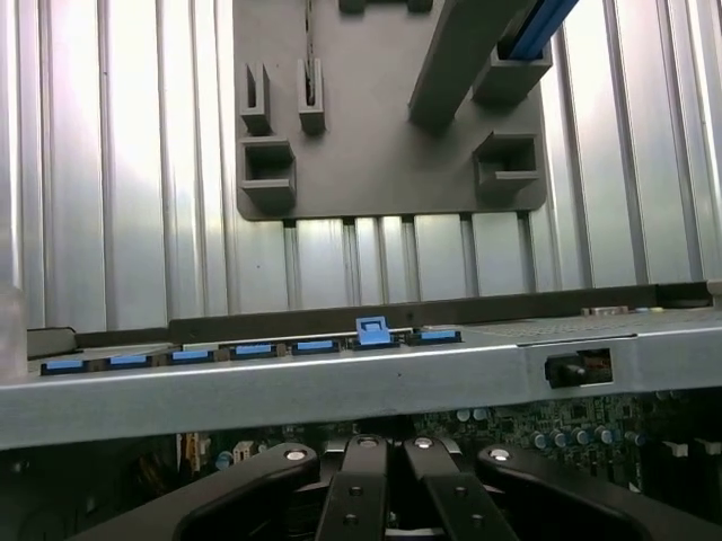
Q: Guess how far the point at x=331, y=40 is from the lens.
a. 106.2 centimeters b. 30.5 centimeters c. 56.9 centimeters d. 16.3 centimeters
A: b
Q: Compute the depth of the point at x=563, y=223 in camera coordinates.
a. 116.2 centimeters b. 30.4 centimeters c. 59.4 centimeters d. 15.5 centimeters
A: b
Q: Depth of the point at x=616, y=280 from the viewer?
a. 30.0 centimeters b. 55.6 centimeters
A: a
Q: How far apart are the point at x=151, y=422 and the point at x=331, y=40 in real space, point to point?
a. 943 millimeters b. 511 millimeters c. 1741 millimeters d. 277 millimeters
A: d
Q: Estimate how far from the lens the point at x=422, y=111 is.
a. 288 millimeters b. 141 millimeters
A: a
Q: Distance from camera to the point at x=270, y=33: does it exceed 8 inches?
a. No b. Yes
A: b
